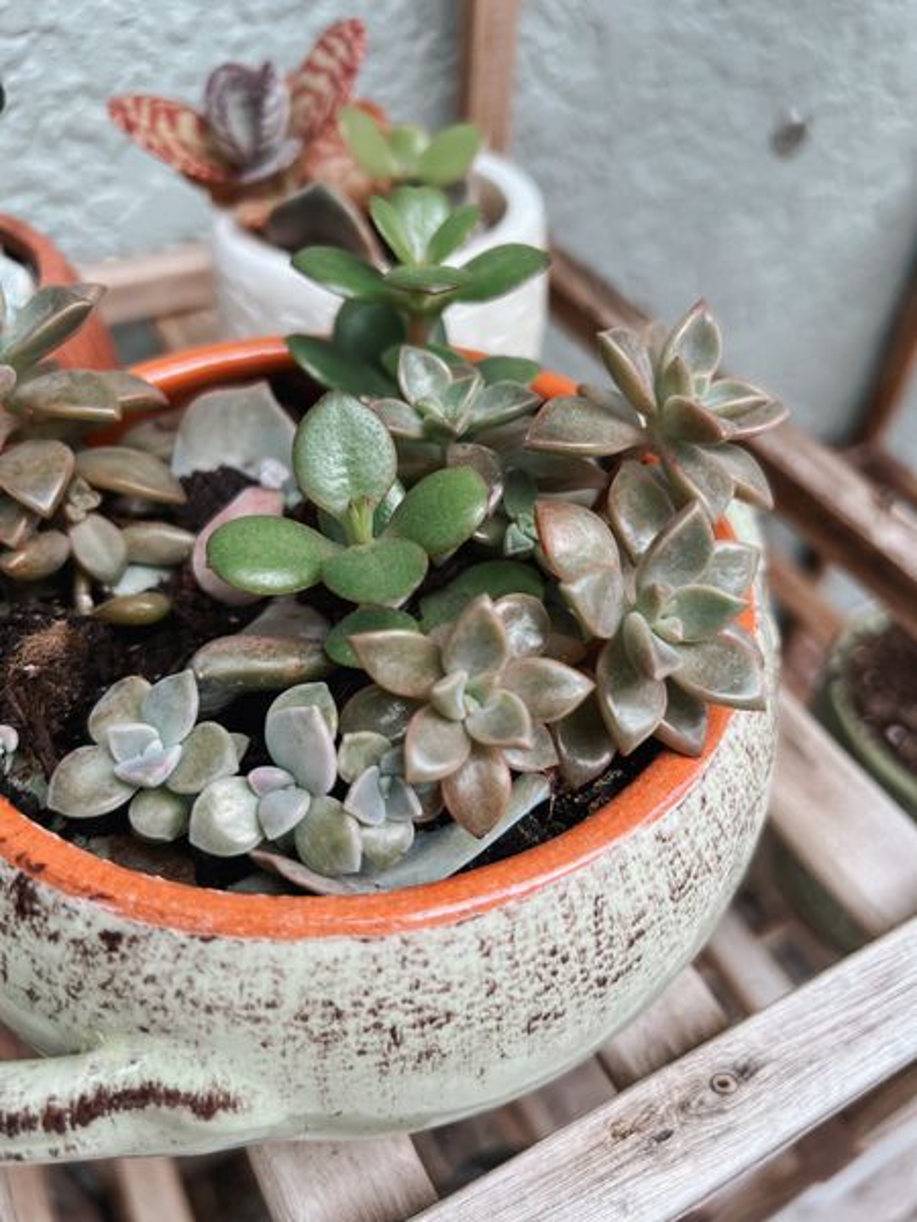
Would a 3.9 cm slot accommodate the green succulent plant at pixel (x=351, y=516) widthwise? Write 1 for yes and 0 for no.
0
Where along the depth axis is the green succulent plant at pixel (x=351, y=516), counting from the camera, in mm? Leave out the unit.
441
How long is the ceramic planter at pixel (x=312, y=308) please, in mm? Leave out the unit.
108
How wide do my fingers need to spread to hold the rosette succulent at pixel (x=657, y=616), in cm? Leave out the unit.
5.9
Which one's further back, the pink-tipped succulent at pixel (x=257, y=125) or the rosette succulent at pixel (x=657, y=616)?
pink-tipped succulent
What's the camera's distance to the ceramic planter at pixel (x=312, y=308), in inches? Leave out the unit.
23.8
